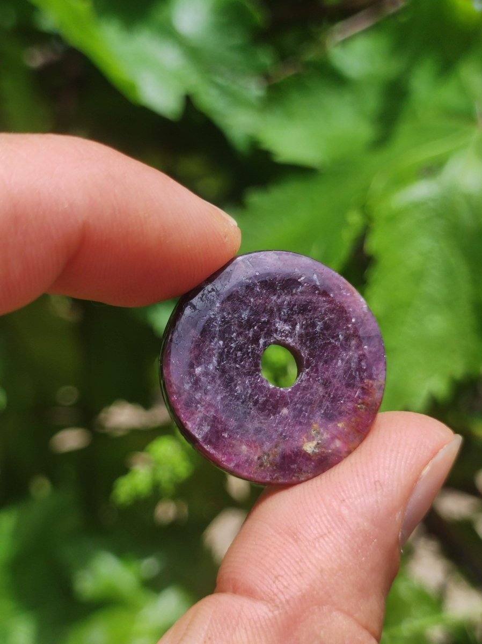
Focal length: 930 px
Operator: Is the purple gemstone donut out past 72mm from the camera?
Robot: Yes
Operator: Pixel (296, 153) and pixel (367, 454): which is further from the camera?
Robot: Pixel (296, 153)
Operator: nearer the camera? pixel (112, 532) or pixel (327, 506)
Robot: Pixel (327, 506)
Operator: Pixel (327, 506) is how far from the purple gemstone donut @ (240, 386)?
Robot: 19mm
Operator: how far is it pixel (367, 454) to pixel (112, 532)
Robot: 68mm
